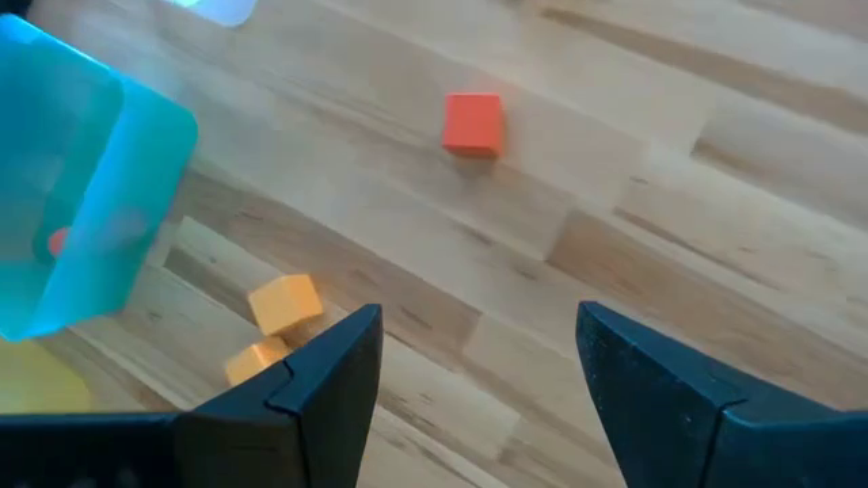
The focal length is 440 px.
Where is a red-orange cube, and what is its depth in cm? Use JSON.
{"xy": [475, 110], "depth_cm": 24.9}
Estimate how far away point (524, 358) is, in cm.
27.1
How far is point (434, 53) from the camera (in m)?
0.286
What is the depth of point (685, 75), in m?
0.250
